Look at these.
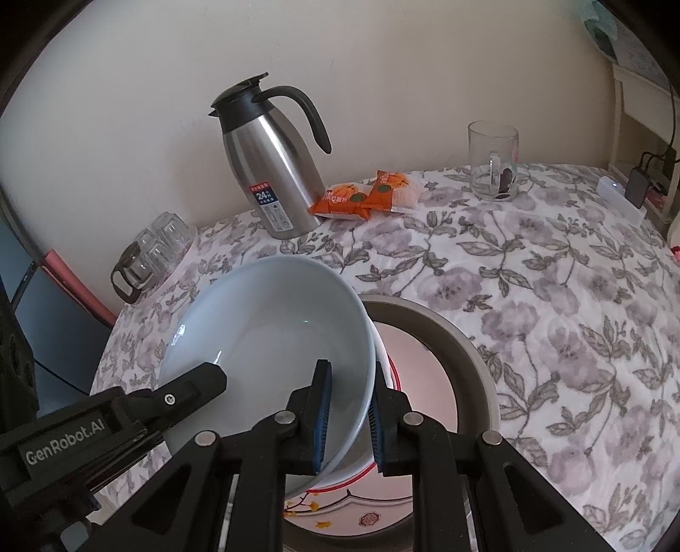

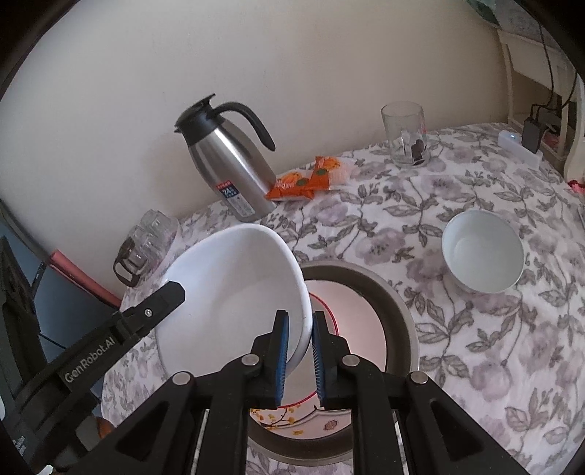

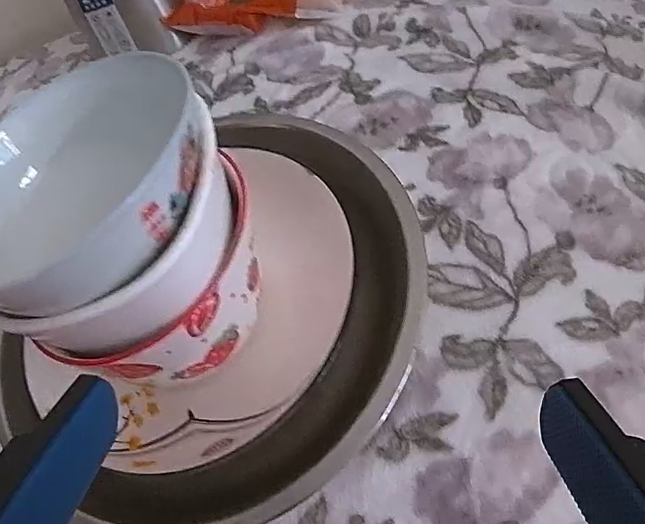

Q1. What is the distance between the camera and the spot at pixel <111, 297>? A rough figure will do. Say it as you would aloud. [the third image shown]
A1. Fifteen centimetres

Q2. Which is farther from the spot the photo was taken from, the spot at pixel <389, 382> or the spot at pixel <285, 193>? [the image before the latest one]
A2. The spot at pixel <285, 193>

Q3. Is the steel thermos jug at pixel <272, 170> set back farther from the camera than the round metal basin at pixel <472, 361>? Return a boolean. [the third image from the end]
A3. True

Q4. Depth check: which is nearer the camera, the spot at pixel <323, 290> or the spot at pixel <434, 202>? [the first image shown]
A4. The spot at pixel <323, 290>

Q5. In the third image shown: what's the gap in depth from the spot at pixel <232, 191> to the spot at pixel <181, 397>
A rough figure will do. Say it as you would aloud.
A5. Three centimetres

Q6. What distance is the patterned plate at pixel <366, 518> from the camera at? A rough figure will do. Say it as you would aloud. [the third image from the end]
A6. Thirteen centimetres

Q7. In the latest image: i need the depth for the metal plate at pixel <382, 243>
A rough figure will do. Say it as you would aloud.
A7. Twenty-two centimetres

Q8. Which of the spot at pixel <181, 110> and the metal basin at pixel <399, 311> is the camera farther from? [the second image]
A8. The spot at pixel <181, 110>

